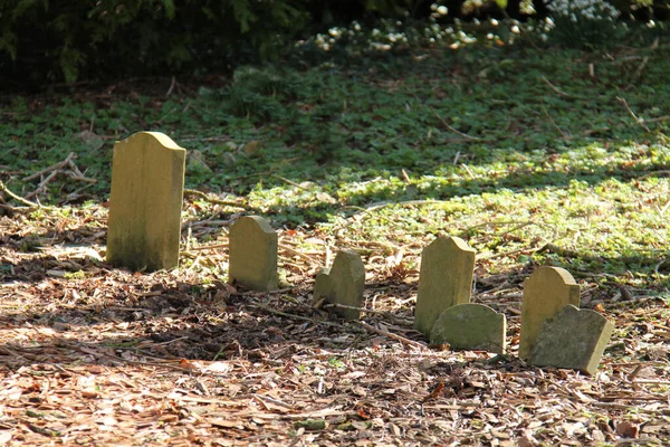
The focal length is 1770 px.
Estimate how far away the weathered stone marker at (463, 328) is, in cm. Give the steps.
Edge pixels: (432, 326), (506, 333)
True size across the view ≈ 34.8 cm
Size in pixels = √((506 - 432)² + (333 - 326)²) = 74 px
Distance = focal length · true size / size in pixels = 1770 · 34.8 / 74 = 832.4 cm
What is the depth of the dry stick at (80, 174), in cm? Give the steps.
Edge pixels: (69, 160), (95, 182)
True size across the view ≈ 29.4 cm
Size in pixels = √((95 - 69)² + (182 - 160)²) = 34 px
Distance = focal length · true size / size in pixels = 1770 · 29.4 / 34 = 1530.5 cm
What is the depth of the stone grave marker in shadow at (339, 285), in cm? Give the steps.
Edge pixels: (345, 250), (346, 318)
True size across the view ≈ 35.8 cm
Size in pixels = √((346 - 345)² + (318 - 250)²) = 68 px
Distance = focal length · true size / size in pixels = 1770 · 35.8 / 68 = 931.9 cm
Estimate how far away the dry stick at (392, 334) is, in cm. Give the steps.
Edge pixels: (357, 322), (428, 348)
True size across the view ≈ 36.1 cm
Size in pixels = √((428 - 357)² + (348 - 322)²) = 76 px
Distance = focal length · true size / size in pixels = 1770 · 36.1 / 76 = 840.8 cm
